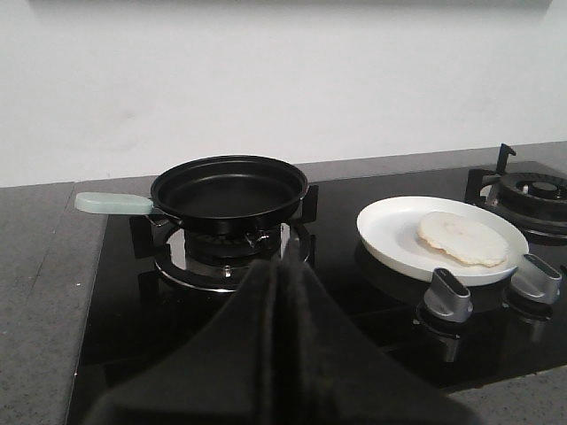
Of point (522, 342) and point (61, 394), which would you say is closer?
point (61, 394)

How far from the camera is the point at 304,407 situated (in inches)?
2.82

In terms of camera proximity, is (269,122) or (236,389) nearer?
(236,389)

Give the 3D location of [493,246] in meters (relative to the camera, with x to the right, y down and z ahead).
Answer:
(0.233, 0.060, 0.486)

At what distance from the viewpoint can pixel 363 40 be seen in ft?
2.412

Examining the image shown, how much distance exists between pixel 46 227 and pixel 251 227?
312 mm

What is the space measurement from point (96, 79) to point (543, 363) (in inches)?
25.38

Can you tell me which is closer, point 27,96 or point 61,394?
point 61,394

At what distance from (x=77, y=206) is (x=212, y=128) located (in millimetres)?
392

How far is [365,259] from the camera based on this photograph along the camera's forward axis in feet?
1.627

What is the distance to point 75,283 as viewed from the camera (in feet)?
1.481

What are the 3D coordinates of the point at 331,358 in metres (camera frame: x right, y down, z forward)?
(0.008, 0.027, 0.071)

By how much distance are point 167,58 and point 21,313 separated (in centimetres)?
41.1

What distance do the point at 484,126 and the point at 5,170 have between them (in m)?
0.859

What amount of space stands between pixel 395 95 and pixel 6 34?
24.16 inches

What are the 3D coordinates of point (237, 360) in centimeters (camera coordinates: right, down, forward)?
(-0.7, 2.7, 6.9)

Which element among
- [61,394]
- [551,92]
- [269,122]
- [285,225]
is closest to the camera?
[61,394]

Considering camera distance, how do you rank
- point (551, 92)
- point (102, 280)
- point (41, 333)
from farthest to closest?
1. point (551, 92)
2. point (102, 280)
3. point (41, 333)

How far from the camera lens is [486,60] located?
32.30 inches

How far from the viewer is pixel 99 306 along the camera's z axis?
0.414m

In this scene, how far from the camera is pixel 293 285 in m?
0.104

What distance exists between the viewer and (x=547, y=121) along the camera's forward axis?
36.33 inches

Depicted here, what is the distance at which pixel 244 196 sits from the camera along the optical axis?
20.33 inches
